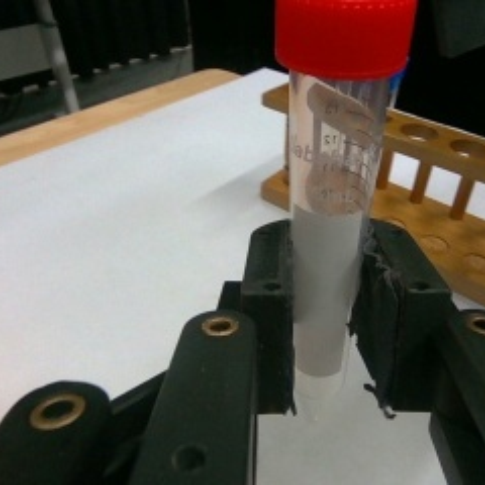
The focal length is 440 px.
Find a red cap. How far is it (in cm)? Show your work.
Pixel: (342, 37)
Edge pixels: (275, 39), (409, 39)
Size in pixels = 409 - 275 = 134 px
Physical size ≈ 1.8 cm
Distance = focal length · physical size / size in pixels = 440 · 1.8 / 134 = 5.9 cm
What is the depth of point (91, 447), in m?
0.055
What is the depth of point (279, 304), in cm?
7.2
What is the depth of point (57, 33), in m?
1.496
